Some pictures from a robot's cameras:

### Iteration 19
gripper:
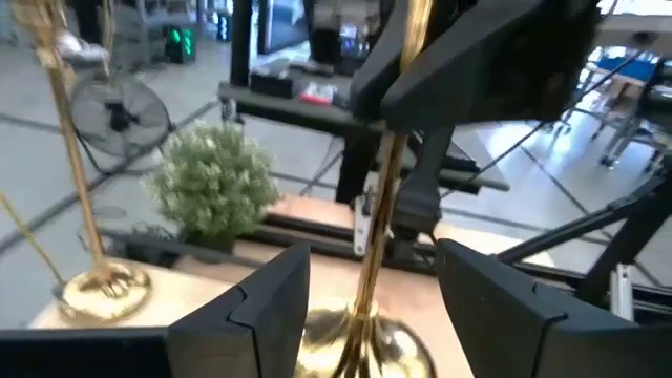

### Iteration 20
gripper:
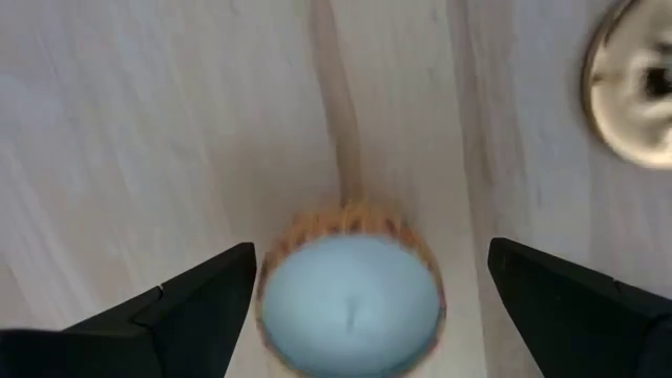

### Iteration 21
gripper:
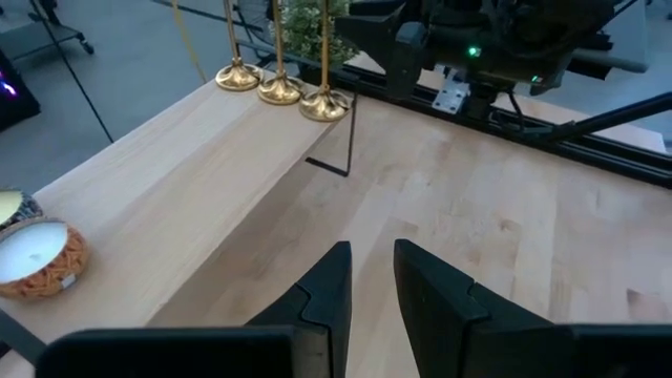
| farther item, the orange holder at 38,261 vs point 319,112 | point 319,112 |
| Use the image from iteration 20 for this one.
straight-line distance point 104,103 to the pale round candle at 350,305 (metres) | 0.11 |
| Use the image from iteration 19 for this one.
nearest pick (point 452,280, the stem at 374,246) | point 452,280 |
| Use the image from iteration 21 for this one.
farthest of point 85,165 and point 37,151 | point 37,151 |
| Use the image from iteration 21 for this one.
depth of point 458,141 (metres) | 0.65 |
